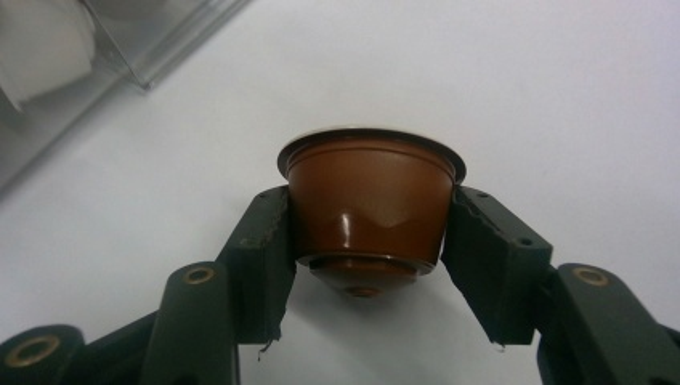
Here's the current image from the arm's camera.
Prompt: For this image, determine the depth of the spot at pixel column 608, row 252.
Response: 13.3 cm

Prompt: Looking at this photo, what's the depth of the spot at pixel column 411, row 220?
Response: 7.8 cm

Prompt: Where along the depth axis is the spot at pixel column 350, row 241, counting from the camera?
Response: 7.5 cm

Prompt: What's the range from the camera to the spot at pixel column 28, row 45?
Response: 10.9 cm

Prompt: Tell me which of the spot at pixel column 44, row 100 and the spot at pixel column 286, row 254 sits nearer to the lens.
Response: The spot at pixel column 286, row 254

Prompt: What depth would a depth sensor at the camera report for the spot at pixel column 161, row 259?
Response: 12.1 cm

Prompt: how far is the spot at pixel column 411, row 220 from the spot at pixel column 286, row 254 in real life
Response: 3.0 cm

